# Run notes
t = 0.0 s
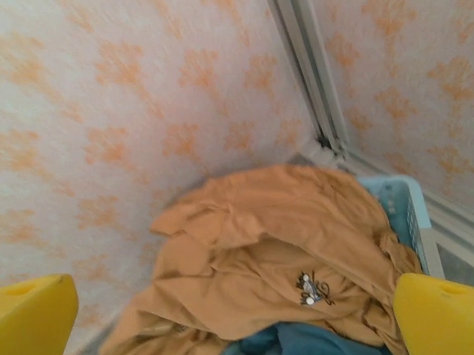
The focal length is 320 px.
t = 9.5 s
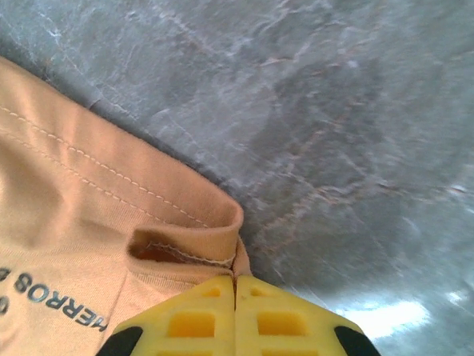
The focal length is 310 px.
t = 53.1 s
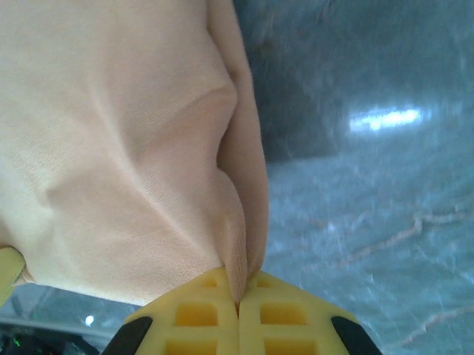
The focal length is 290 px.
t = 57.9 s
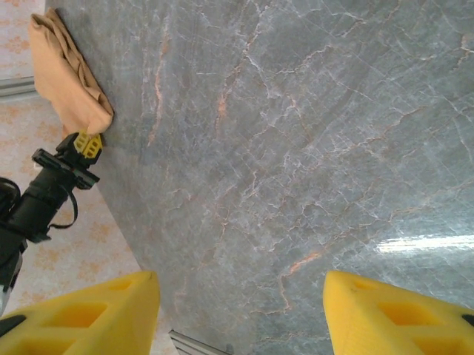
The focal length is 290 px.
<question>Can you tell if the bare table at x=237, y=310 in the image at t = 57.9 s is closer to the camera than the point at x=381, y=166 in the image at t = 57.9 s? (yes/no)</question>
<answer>no</answer>
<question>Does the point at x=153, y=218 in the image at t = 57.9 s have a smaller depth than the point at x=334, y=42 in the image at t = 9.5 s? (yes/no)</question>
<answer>no</answer>
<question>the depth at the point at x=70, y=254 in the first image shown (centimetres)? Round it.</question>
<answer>42</answer>
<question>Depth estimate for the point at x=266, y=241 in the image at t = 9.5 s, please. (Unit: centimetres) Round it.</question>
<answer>10</answer>
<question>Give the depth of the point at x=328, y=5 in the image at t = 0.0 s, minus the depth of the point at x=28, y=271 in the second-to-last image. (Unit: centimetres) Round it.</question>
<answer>18</answer>
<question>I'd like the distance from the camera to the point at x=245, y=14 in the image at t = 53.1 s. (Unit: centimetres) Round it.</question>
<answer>8</answer>
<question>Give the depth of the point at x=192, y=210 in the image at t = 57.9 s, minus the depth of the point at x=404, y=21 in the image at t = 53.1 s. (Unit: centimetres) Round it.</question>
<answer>33</answer>
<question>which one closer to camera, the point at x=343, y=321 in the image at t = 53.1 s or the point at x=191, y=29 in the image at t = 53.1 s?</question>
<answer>point at x=343, y=321 in the image at t = 53.1 s</answer>
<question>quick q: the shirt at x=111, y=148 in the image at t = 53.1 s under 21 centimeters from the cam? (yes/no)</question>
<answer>yes</answer>
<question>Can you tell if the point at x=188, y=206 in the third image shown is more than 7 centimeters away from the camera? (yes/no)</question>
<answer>yes</answer>
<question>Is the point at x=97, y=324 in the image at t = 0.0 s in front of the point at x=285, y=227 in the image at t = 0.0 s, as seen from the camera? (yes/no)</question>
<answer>no</answer>
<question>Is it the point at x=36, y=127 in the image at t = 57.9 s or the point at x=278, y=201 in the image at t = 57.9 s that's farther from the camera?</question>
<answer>point at x=36, y=127 in the image at t = 57.9 s</answer>
